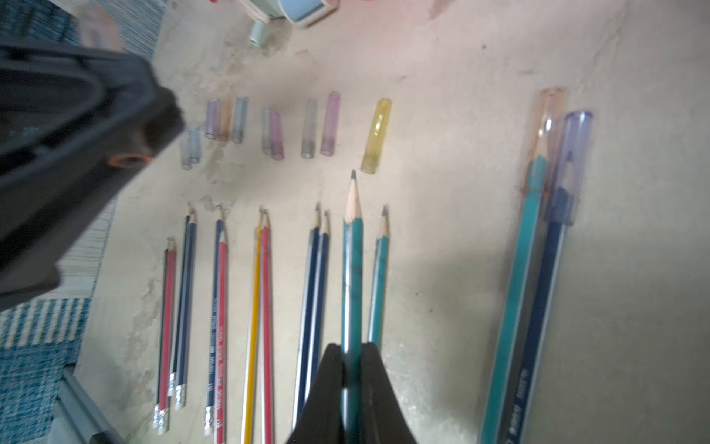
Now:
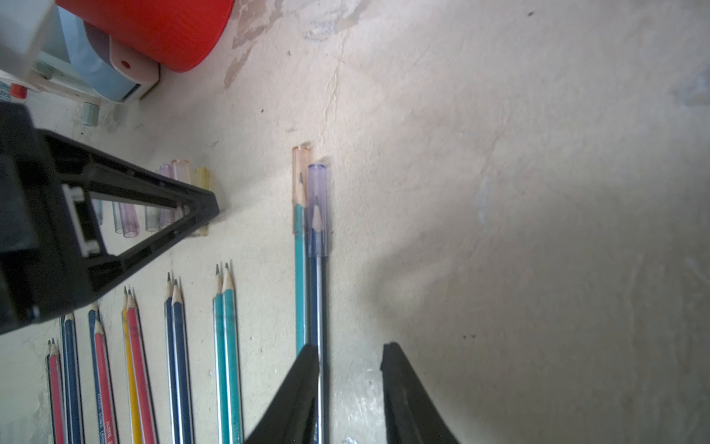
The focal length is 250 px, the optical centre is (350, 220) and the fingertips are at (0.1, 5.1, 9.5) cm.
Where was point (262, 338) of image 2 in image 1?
[434, 298]
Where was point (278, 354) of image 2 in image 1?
[457, 322]
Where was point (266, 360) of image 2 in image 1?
[436, 324]
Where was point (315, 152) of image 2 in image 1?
[566, 101]
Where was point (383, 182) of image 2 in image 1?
[693, 152]
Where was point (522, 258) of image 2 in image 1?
out of view
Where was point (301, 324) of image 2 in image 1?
[516, 298]
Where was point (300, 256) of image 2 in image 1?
[530, 219]
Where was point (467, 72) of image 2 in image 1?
out of view
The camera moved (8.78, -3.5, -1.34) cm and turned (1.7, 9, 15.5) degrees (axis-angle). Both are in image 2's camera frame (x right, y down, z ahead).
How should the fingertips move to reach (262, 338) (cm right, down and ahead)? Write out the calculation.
In image 1: (434, 298)
Lens distortion: small
With the camera's turn undone = (434, 298) rotated by (-1.7, -9, -15.5) degrees = (411, 283)
Disparity in x = 411 − 262 = 149 px
Pixels from centre = 411 − 350 = 61 px
Depth = (focal length × move right − pixels from centre × move ahead) ÷ disparity = (250 × 8.78 − 61 × (-1.34)) ÷ 149 = (2195 − (-81.74)) ÷ 149 = 2276.74 ÷ 149 = 15.3 cm
Right of the camera ≈ -5.4 cm
Down from the camera ≈ 6.8 cm
From the fingertips = (right, down, depth) − fingertips = (-5.4, 6.8, 15.3) − (0.1, 5.1, 9.5) = (-5.5, 1.7, 5.8) cm
If I closed now, would that point be between the fingertips? no
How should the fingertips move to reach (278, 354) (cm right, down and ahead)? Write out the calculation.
In image 1: (457, 322)
Lens distortion: small
With the camera's turn undone = (457, 322) rotated by (-1.7, -9, -15.5) degrees = (437, 299)
Disparity in x = 437 − 278 = 159 px
Pixels from centre = 437 − 350 = 87 px
Depth = (focal length × move right − pixels from centre × move ahead) ÷ disparity = (250 × 8.78 − 87 × (-1.34)) ÷ 159 = (2195 − (-116.58)) ÷ 159 = 2311.58 ÷ 159 = 14.5 cm
Right of the camera ≈ -4.2 cm
Down from the camera ≈ 7.2 cm
From the fingertips = (right, down, depth) − fingertips = (-4.2, 7.2, 14.5) − (0.1, 5.1, 9.5) = (-4.3, 2.1, 5.0) cm
If I closed now, would that point be between the fingertips? no
